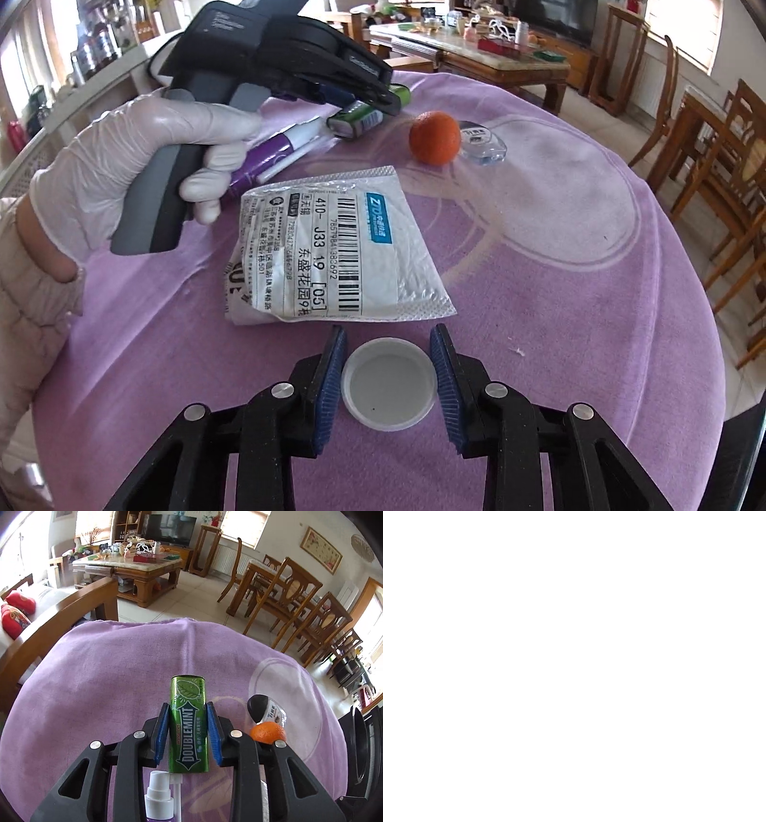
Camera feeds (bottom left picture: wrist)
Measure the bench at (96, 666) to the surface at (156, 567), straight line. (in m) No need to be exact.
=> Going straight from the bench at (96, 666) to the surface at (156, 567) covers 1.45 metres.
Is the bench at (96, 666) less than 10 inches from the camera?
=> Yes.
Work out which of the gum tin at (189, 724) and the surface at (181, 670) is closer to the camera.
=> Out of the gum tin at (189, 724) and the surface at (181, 670), closest to the camera is the gum tin at (189, 724).
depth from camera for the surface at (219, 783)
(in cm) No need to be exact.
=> From the viewpoint of this photo, the surface at (219, 783) is 10 centimetres away.
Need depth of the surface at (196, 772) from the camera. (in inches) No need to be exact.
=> The depth of the surface at (196, 772) is 3 inches.
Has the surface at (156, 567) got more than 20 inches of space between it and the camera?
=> Yes.
